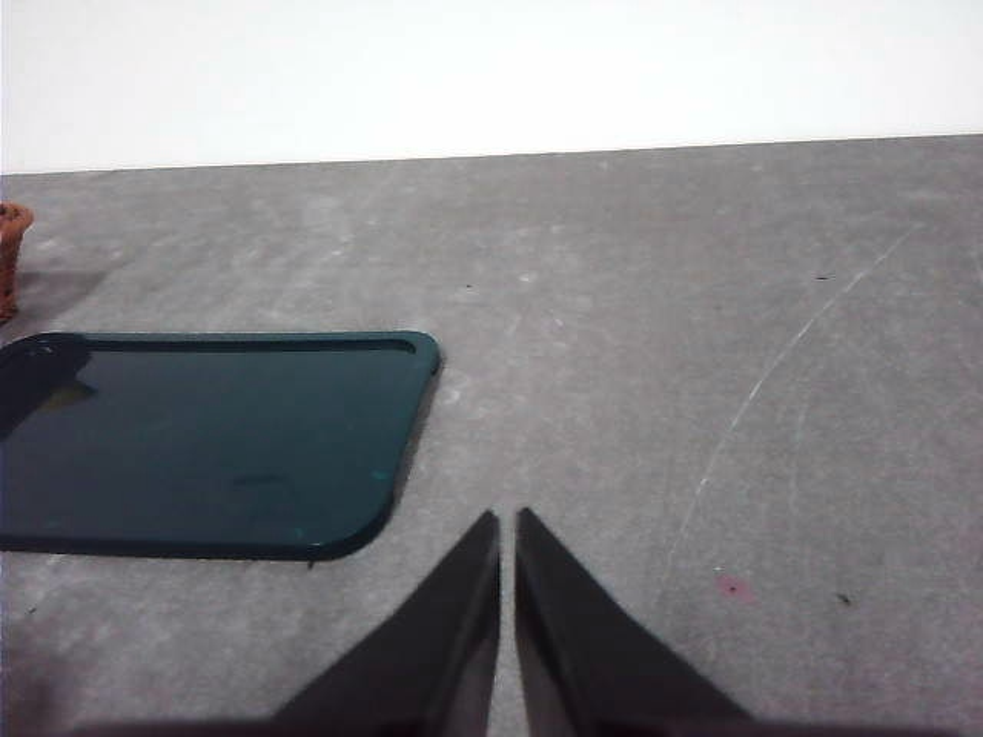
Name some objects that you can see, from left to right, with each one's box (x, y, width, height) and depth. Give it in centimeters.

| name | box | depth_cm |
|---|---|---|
| brown wicker basket | [0, 203, 34, 121] | 44.4 |
| dark green tray | [0, 332, 439, 227] | 33.3 |

